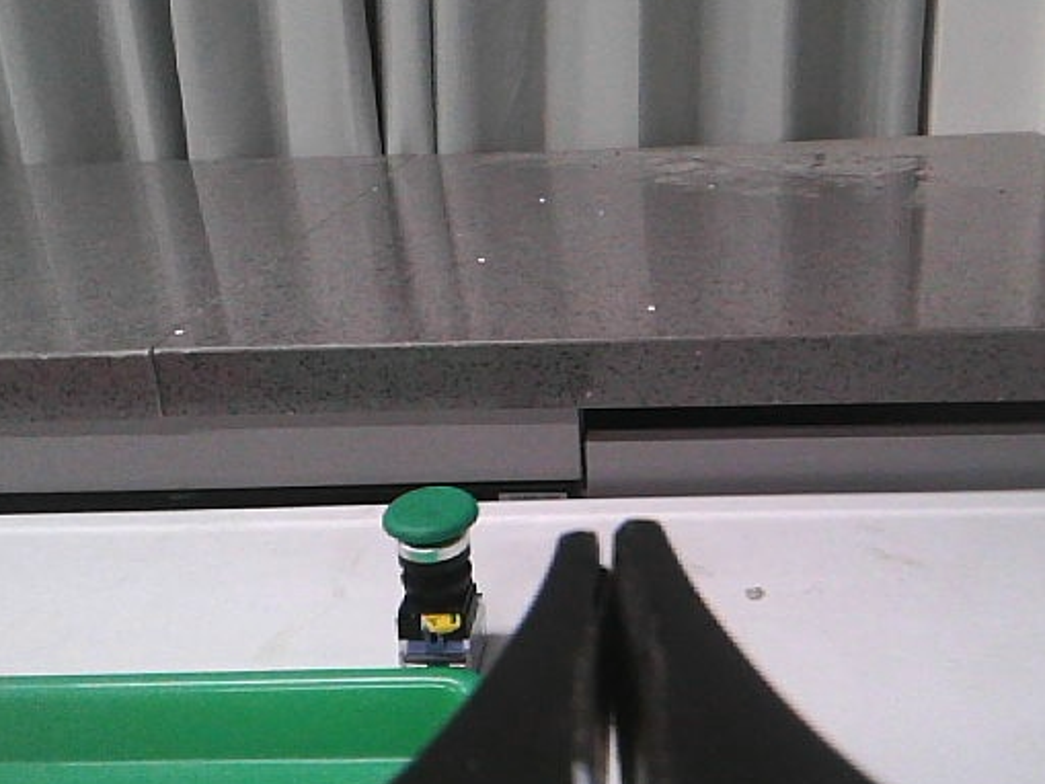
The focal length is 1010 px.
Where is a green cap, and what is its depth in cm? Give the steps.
Pixel: (430, 516)
Endpoints: (384, 516), (477, 516)
Size in the image = 477 - 384 = 93 px
True size ≈ 3.8 cm
Distance from the camera = focal length * true size / size in the image = 1010 * 3.8 / 93 = 41.3 cm
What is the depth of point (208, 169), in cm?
108.6
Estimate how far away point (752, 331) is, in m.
0.536
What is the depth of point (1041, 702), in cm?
40.5
